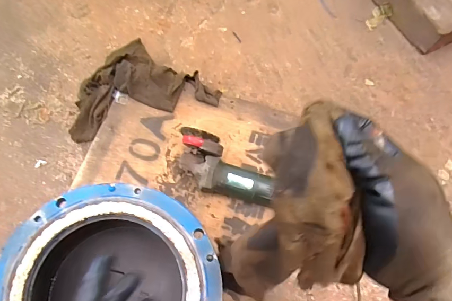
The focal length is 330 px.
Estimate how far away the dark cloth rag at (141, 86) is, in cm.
82.2
